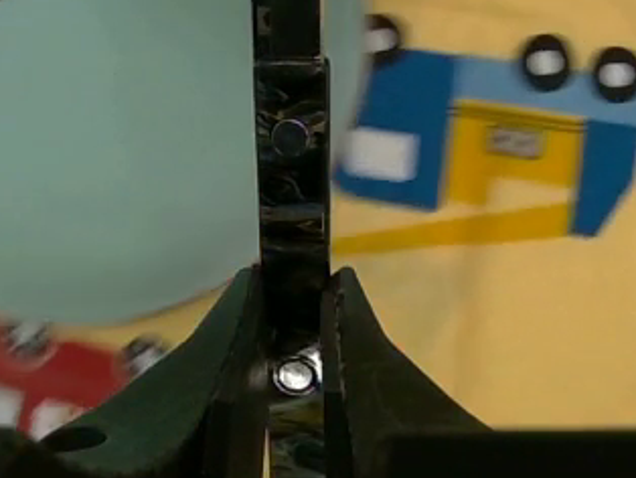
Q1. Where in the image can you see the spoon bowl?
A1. I'd need a view that shows the spoon bowl, and this one doesn't.

